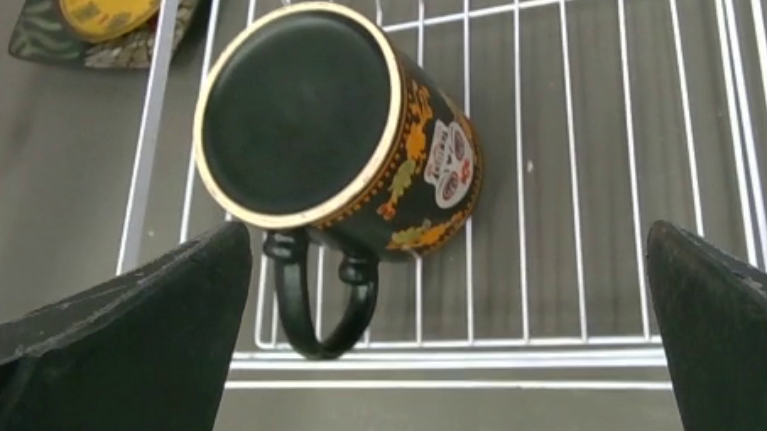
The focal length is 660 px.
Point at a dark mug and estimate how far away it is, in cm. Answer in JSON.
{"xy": [326, 139], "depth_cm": 27.5}
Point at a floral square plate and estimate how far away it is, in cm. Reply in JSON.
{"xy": [49, 38], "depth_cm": 54.1}
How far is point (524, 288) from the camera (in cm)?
35.7
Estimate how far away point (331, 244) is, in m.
0.301
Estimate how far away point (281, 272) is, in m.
0.284
